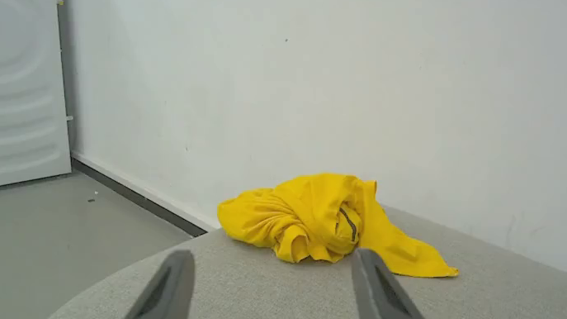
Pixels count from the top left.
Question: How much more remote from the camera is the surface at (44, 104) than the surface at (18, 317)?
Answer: About 0.586 metres.

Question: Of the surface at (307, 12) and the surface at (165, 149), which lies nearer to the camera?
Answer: The surface at (307, 12).

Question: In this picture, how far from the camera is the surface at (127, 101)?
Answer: About 1.333 metres.

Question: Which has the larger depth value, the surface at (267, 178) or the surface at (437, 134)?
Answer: The surface at (267, 178).

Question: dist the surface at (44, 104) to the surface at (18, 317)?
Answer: About 0.822 metres.

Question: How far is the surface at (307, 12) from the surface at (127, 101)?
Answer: About 0.737 metres.

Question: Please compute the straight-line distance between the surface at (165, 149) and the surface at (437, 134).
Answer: About 0.827 metres.

